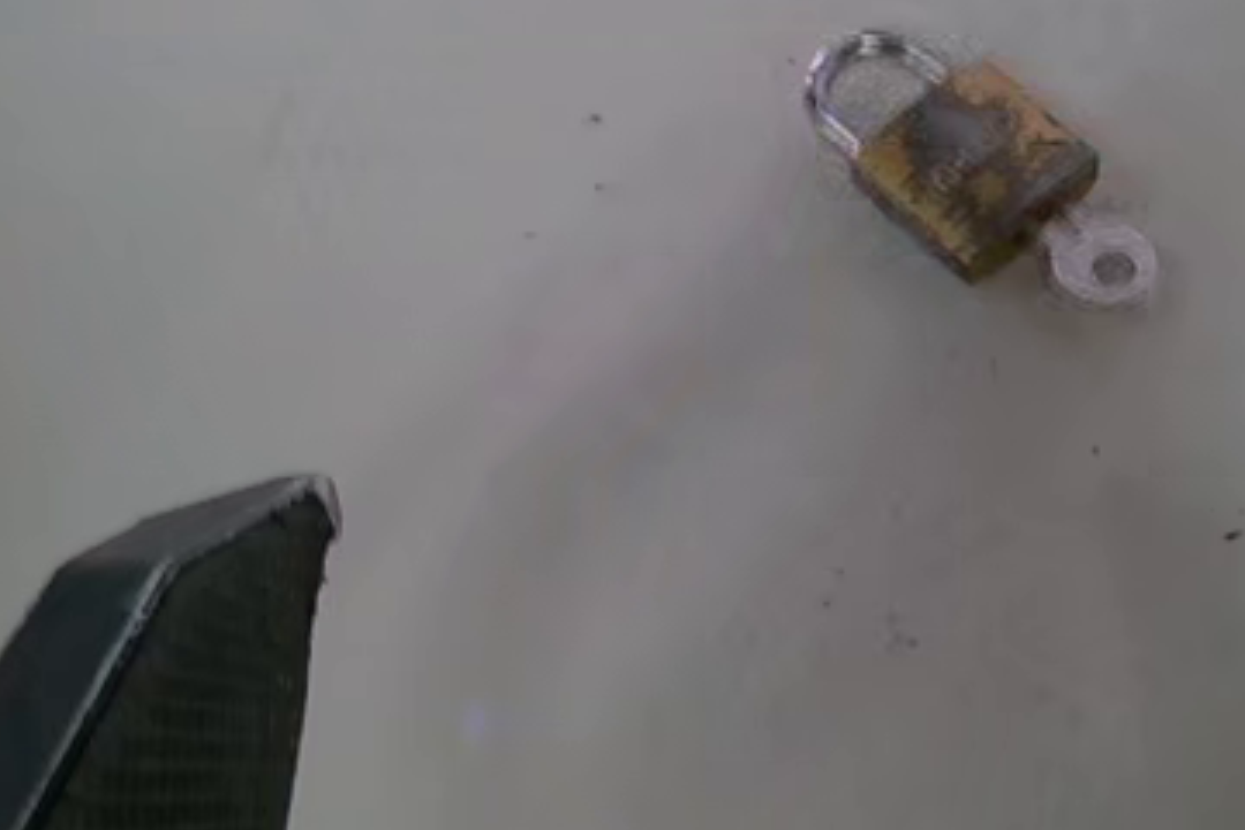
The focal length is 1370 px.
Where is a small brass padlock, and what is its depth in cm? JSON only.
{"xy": [976, 171], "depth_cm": 16.6}
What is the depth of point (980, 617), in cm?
15.0
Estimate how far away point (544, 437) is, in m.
0.18
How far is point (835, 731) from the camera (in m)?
0.15
